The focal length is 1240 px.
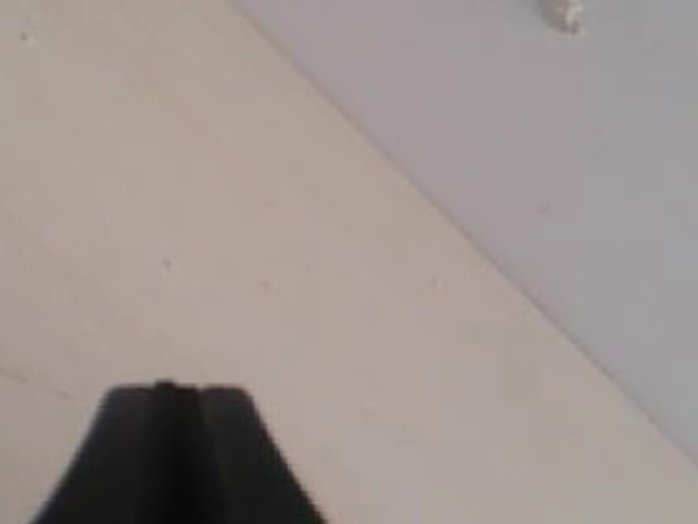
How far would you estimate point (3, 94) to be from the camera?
45.0 centimetres

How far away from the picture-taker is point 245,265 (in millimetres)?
516

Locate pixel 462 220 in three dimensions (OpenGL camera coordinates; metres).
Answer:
(0.063, 0.024, -0.719)

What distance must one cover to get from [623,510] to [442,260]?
0.151m

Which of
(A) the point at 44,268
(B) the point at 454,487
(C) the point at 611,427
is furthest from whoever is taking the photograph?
(C) the point at 611,427

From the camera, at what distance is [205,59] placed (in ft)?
1.956

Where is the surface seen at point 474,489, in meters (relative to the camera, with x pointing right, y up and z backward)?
(0.052, -0.097, -0.559)

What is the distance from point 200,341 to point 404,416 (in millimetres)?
123

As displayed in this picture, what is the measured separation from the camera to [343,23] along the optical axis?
25.99 inches

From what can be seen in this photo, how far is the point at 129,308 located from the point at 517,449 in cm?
24.5

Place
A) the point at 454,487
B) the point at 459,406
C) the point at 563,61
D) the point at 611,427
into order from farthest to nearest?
the point at 611,427
the point at 563,61
the point at 459,406
the point at 454,487

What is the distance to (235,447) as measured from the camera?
0.103 meters

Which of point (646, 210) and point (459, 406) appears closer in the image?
point (459, 406)

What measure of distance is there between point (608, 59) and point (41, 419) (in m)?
0.389

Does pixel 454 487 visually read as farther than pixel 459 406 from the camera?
No

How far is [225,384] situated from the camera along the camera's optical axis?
1.506ft

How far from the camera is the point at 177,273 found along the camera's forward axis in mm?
476

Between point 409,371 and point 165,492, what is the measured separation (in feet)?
1.578

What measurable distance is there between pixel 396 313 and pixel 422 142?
5.25 inches

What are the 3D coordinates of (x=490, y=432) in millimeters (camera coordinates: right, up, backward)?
(64, -78, -601)

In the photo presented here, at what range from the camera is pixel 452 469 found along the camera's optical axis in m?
0.554

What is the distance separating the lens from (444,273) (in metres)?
0.670

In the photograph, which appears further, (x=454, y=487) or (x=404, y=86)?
(x=404, y=86)
